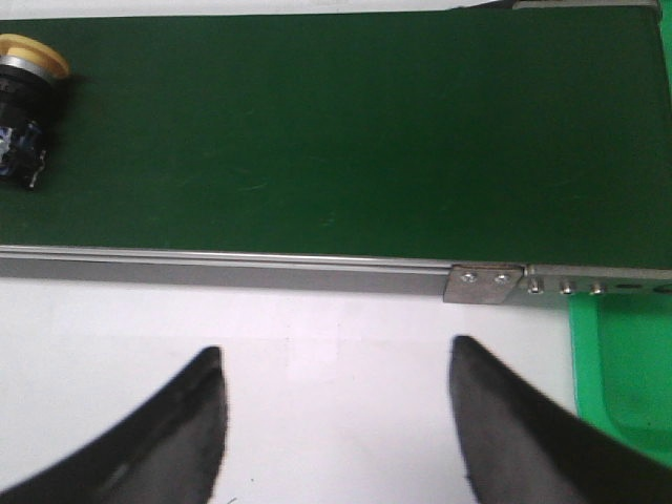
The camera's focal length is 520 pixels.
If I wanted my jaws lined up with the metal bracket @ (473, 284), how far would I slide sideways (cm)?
Right 7.0cm.
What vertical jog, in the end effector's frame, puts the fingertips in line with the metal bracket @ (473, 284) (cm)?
Down 4.7cm.
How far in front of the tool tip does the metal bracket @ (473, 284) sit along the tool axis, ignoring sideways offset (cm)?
Roughly 15.1cm.
